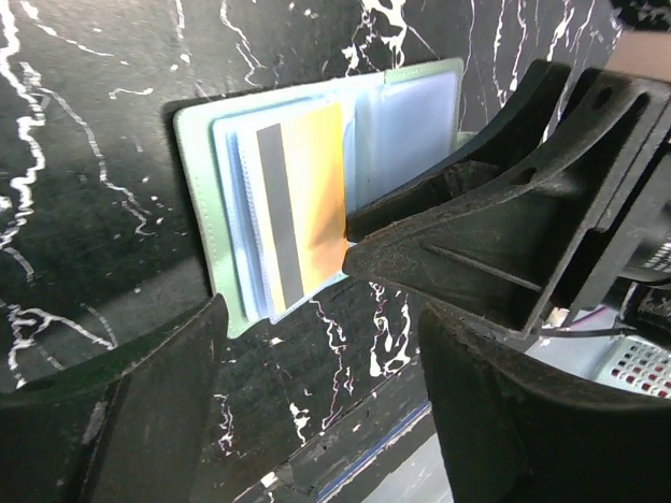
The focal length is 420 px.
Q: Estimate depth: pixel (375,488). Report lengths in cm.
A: Around 37.0 cm
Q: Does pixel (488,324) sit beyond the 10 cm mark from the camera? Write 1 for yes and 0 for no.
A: 1
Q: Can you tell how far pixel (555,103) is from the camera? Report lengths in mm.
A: Around 187 mm
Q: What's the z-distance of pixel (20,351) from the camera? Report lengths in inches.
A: Around 5.7 in
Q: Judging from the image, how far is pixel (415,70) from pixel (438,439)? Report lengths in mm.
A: Around 168 mm
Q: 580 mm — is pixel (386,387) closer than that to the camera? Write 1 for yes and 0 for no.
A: 1
